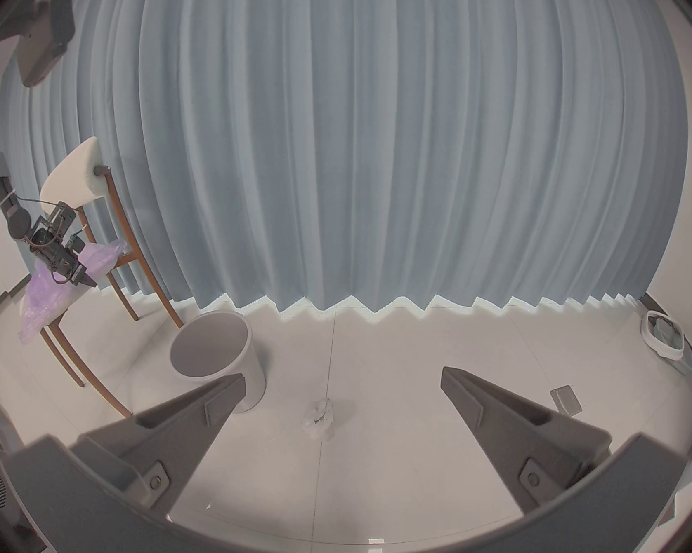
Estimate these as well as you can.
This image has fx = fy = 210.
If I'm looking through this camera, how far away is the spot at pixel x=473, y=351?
25.4 inches.
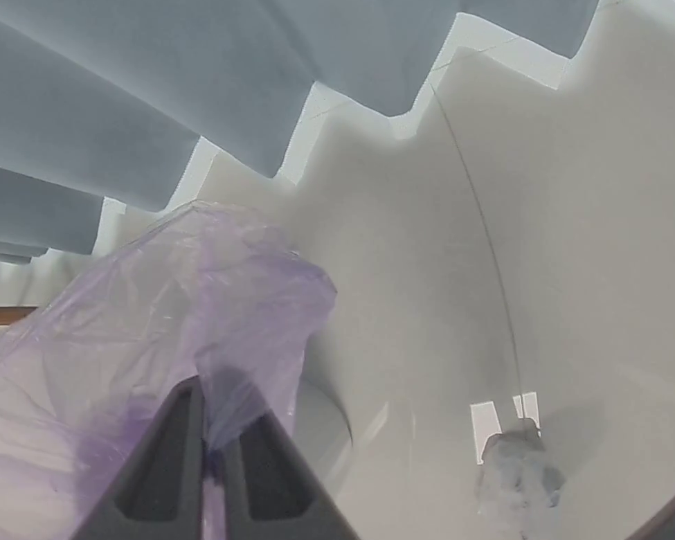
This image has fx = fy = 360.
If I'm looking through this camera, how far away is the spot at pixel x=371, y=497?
16.6 inches.
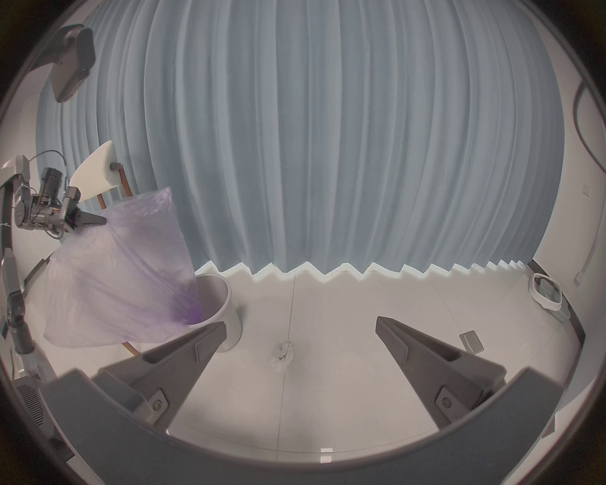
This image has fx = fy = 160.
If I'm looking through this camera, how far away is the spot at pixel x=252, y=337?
22.5 inches.
